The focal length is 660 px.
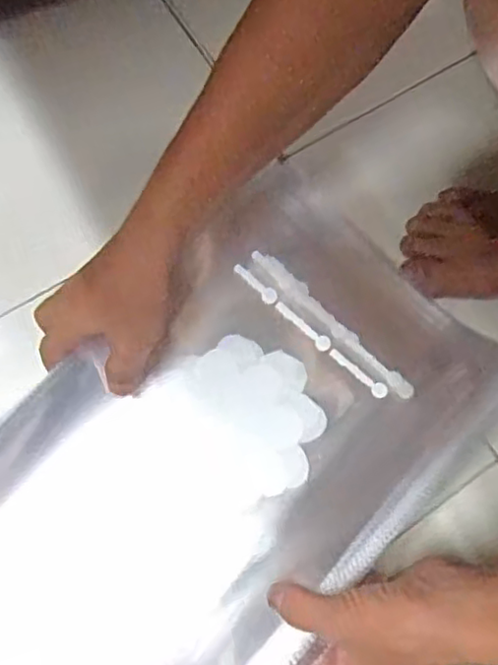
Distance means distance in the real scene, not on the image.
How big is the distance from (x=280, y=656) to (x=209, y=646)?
4.6cm

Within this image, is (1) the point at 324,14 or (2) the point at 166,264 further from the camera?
(2) the point at 166,264

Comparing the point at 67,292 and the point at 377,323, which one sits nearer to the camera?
the point at 67,292

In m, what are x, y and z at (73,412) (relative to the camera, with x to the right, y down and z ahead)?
(-0.124, 0.055, 0.484)

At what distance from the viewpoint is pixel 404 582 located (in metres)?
0.40

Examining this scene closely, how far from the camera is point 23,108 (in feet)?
1.88

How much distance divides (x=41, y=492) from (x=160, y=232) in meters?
0.20

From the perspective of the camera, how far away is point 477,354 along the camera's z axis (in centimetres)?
49.2

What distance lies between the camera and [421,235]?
543 millimetres

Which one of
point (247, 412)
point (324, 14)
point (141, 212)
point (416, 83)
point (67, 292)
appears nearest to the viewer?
point (324, 14)

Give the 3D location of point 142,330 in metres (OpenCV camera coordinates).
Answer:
(-0.069, -0.002, 0.437)

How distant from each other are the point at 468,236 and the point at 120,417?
31.1cm

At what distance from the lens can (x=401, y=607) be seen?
0.38 meters

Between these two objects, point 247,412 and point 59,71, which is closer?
point 247,412

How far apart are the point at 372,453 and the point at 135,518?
173 mm

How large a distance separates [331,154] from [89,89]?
0.24 metres

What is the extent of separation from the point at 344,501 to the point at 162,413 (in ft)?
0.48

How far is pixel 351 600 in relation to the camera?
40.3 centimetres

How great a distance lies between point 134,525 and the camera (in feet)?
1.56

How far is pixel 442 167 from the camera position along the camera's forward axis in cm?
57.1

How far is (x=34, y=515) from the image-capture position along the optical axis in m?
0.47

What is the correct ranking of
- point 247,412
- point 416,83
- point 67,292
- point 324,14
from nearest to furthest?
point 324,14
point 67,292
point 247,412
point 416,83

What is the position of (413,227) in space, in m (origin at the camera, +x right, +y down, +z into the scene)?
(0.139, -0.089, 0.546)
